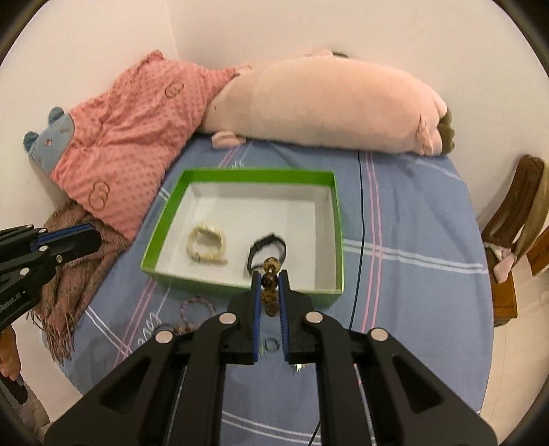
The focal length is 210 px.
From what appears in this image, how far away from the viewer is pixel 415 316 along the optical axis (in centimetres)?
25.2

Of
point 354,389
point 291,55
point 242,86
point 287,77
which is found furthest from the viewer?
point 291,55

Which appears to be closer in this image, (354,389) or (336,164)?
(354,389)

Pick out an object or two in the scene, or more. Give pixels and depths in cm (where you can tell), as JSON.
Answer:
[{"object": "brown bead bracelet", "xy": [270, 265]}, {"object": "green box", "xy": [240, 173], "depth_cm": 36.2}, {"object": "bed", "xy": [411, 240], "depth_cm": 33.0}]

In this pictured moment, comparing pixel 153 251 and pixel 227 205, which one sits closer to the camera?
pixel 153 251

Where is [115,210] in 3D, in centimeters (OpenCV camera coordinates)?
(-29.7, -2.6, 32.3)

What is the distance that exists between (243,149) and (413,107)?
0.43 m

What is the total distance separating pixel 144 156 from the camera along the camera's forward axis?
403 mm

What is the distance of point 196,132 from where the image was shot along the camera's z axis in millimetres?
557

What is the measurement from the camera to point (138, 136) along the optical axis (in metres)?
0.39

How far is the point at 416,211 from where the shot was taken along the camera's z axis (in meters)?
0.37

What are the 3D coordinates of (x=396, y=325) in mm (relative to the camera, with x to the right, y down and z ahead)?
(189, 153, 251)

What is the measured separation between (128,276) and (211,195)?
23.3 centimetres

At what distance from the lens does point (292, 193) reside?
0.39 m

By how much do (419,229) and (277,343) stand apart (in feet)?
1.09

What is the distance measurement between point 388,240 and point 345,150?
26.3 cm

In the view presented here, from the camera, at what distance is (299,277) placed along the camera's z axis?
312 mm

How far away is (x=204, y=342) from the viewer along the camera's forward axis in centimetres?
6.4
